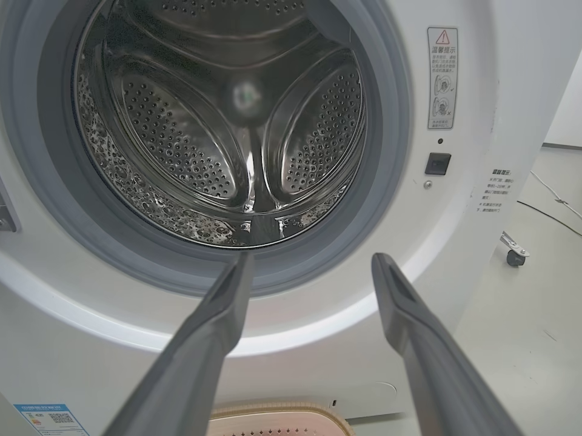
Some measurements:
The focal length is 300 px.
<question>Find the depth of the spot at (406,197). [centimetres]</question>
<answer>28.3 centimetres</answer>
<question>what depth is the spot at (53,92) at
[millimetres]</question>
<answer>261 millimetres</answer>
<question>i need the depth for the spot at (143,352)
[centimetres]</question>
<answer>34.2 centimetres</answer>
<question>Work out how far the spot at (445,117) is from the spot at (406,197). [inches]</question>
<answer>3.1 inches</answer>
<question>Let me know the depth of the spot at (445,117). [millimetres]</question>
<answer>247 millimetres</answer>
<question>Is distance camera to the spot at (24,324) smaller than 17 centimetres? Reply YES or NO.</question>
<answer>NO</answer>
